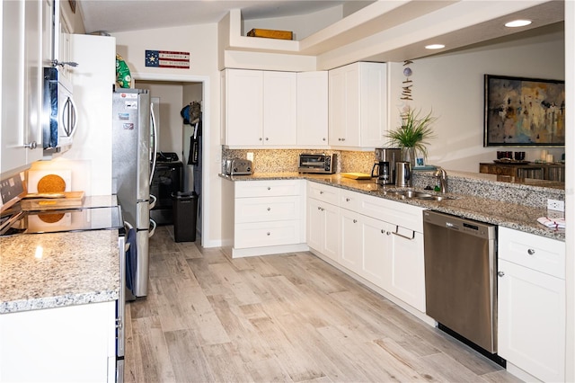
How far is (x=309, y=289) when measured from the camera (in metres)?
4.18

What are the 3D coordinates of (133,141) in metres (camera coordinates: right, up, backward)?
(-1.24, 0.40, -3.80)

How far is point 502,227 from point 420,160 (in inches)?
79.9

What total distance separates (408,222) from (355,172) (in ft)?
7.19

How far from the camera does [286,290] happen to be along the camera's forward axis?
4.13 meters

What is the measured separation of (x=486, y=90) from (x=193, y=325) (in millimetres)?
4308

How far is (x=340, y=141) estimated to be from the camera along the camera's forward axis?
5398 millimetres

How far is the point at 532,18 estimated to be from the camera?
9.84ft

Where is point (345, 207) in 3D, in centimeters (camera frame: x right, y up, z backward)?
(56, -15, -452)

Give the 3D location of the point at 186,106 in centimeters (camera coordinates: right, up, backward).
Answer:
(-154, 130, -718)

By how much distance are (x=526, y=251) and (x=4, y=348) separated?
2358mm

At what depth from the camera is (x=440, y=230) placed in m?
3.09

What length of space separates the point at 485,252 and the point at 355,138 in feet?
8.40

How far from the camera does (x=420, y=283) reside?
11.0 ft

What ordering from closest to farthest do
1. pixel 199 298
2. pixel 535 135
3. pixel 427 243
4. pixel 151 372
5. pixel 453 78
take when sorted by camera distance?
pixel 151 372 < pixel 427 243 < pixel 199 298 < pixel 453 78 < pixel 535 135

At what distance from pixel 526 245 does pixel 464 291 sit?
564 mm

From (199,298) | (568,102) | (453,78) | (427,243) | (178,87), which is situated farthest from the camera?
(178,87)

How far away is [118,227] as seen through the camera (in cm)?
242

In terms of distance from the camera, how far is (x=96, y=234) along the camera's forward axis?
2232 mm

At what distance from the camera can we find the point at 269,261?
202 inches

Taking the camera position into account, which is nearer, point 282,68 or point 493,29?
point 493,29

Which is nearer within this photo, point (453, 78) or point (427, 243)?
point (427, 243)

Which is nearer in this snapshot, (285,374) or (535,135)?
(285,374)
